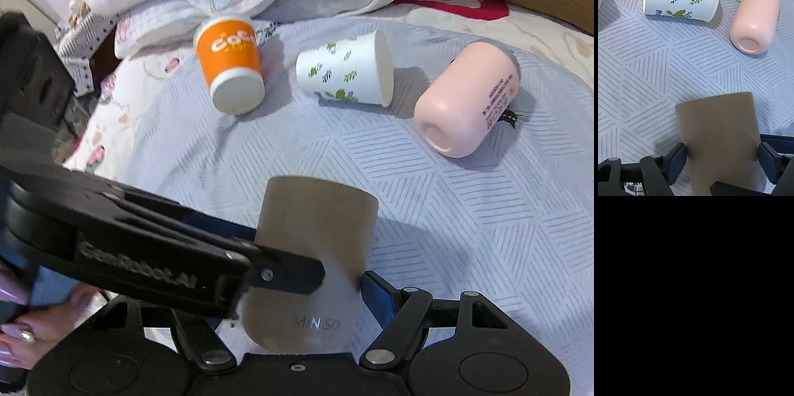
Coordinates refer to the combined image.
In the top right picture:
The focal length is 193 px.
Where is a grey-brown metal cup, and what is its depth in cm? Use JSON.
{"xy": [718, 139], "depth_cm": 13.5}
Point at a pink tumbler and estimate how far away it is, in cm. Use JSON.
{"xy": [756, 18], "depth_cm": 22.2}
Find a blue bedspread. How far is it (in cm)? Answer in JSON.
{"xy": [602, 87], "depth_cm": 16.9}
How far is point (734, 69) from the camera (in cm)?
25.5
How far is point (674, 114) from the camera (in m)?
0.205
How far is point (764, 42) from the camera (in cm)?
23.3
